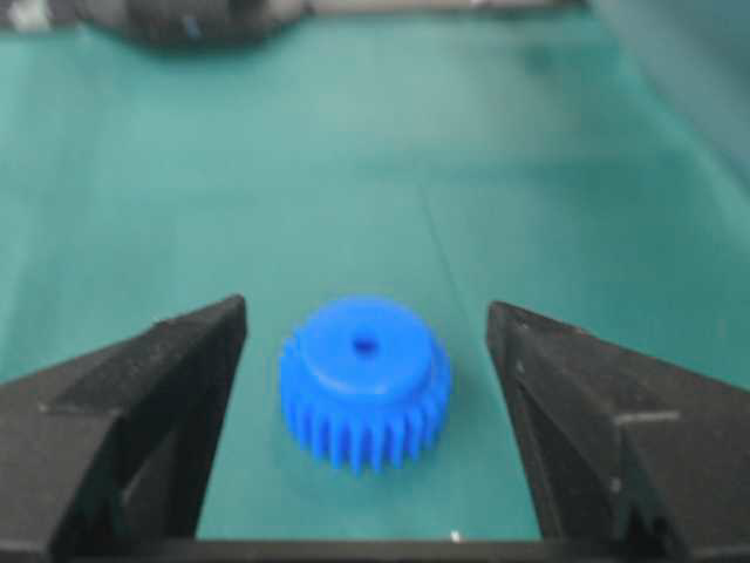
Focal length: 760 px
<question>is the gear at <365, 381> thinner than 6 cm across</question>
<answer>nope</answer>
<question>Looking at this photo, what's the depth of the gear at <365, 381>? No need to be exact. Tell me briefly.</question>
<answer>I'd estimate 33 cm.</answer>
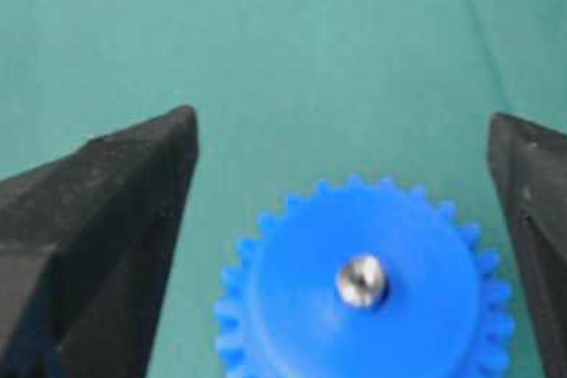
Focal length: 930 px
<question>Looking at this photo, what's the depth of the silvery shaft at <360, 281>? No need to be exact. Tell me briefly.</question>
<answer>I'd estimate 23 cm.</answer>
